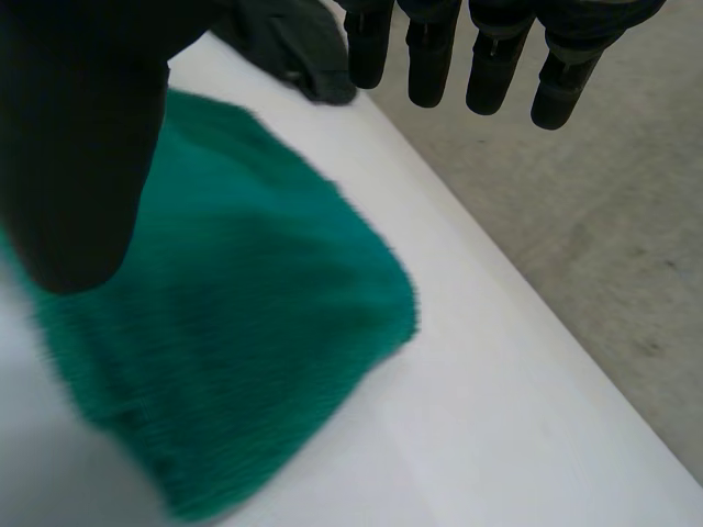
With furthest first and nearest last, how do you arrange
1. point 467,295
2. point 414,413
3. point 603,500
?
1. point 467,295
2. point 603,500
3. point 414,413

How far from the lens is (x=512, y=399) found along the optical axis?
0.368 m

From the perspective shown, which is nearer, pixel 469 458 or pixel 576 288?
pixel 469 458

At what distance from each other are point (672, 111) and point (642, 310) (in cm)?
28.4

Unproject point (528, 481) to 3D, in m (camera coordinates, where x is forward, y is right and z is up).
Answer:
(0.300, 0.127, -0.155)

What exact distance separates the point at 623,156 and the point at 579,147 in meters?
0.063

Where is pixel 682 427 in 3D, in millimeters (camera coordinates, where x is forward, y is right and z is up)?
(588, 460, -230)

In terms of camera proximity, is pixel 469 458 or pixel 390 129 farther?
pixel 390 129

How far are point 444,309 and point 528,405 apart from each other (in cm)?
11.2

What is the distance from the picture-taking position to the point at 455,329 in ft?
1.272

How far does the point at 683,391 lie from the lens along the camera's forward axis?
58.8cm

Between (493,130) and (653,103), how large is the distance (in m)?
0.232

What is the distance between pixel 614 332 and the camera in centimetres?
64.0

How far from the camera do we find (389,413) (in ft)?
0.841

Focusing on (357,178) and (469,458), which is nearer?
(469,458)

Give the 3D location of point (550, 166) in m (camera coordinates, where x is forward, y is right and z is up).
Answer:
(0.701, 0.331, 0.152)

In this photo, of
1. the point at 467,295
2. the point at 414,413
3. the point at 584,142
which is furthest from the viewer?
the point at 584,142

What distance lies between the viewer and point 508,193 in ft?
2.437

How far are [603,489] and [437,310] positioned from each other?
0.674ft

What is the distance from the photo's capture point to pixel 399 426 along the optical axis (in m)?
0.255

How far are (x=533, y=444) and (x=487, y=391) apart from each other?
5.3 cm

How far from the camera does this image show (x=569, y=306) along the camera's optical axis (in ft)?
2.229

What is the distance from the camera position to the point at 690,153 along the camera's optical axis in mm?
589
